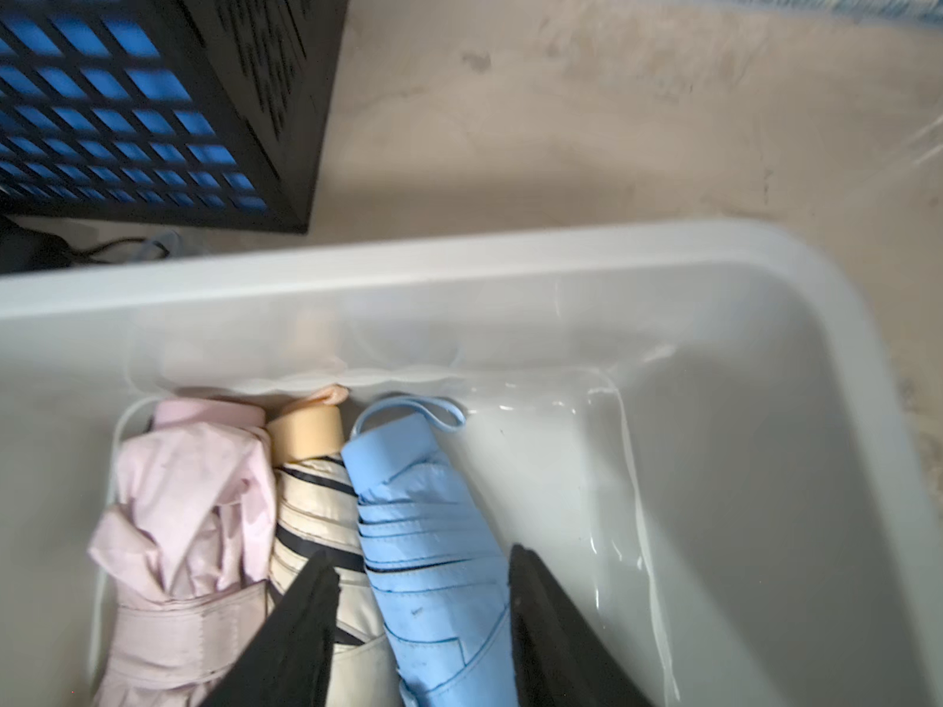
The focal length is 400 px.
- the blue umbrella @ x=427, y=539 ahead of fingertips along the tool axis: 61 mm
- the blue umbrella @ x=427, y=539 sideways distance from gripper: 1 mm right
